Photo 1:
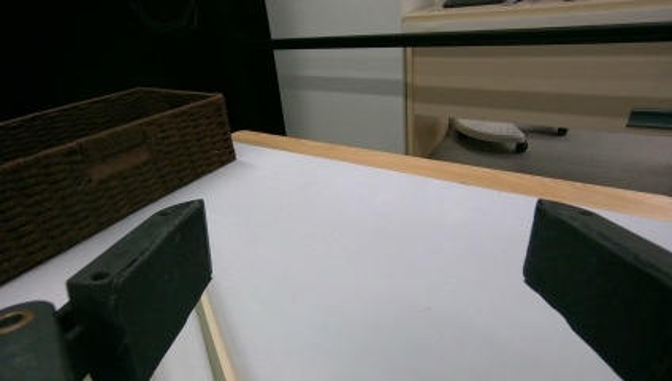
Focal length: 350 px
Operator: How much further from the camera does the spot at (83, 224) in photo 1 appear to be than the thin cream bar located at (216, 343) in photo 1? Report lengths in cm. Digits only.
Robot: 15.2
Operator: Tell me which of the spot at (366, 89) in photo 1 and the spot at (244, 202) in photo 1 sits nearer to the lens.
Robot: spot at (244, 202) in photo 1
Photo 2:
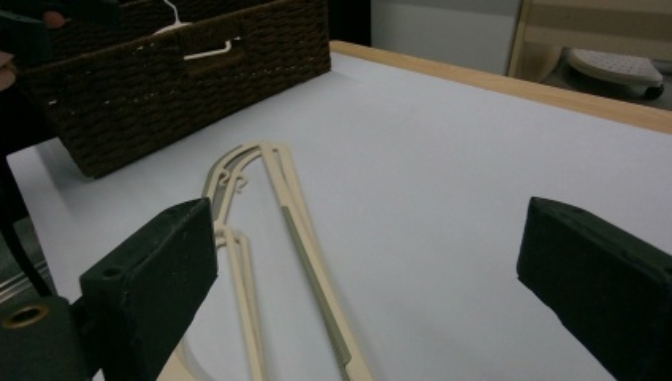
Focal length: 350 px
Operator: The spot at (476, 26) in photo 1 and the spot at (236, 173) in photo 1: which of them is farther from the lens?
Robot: spot at (476, 26) in photo 1
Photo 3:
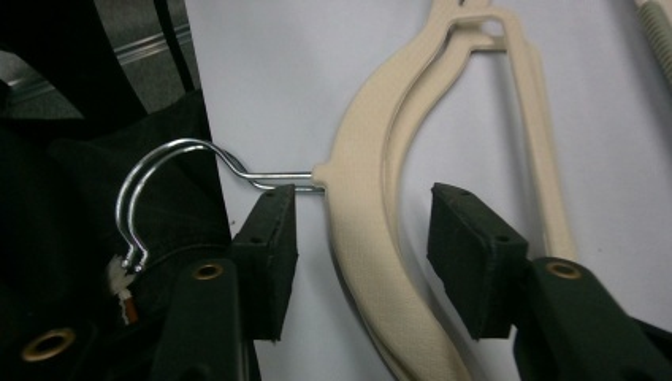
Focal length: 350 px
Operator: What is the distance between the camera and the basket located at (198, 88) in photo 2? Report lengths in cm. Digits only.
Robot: 42.2
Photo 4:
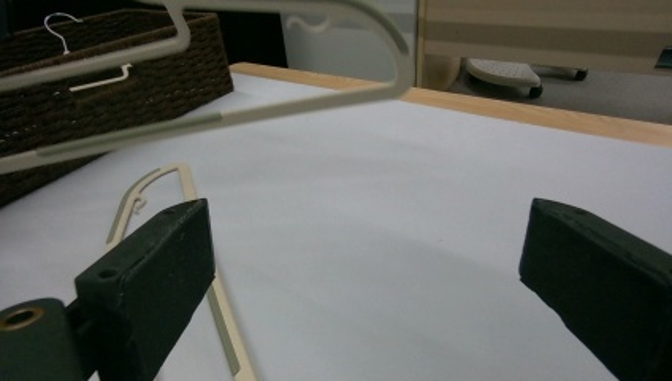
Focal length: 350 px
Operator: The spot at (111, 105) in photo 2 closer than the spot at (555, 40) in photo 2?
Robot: yes
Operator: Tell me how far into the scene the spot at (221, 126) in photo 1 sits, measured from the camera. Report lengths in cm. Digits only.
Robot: 58.1
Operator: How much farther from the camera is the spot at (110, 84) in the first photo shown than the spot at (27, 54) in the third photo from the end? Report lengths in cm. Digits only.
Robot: 90.1
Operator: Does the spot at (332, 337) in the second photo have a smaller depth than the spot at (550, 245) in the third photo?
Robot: no
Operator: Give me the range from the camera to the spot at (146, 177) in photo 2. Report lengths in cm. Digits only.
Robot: 38.2
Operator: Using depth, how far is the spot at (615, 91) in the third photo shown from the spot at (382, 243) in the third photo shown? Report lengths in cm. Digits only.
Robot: 10.8
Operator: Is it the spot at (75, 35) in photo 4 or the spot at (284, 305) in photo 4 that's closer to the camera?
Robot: spot at (284, 305) in photo 4
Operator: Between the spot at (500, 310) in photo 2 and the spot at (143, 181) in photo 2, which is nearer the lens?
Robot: spot at (500, 310) in photo 2
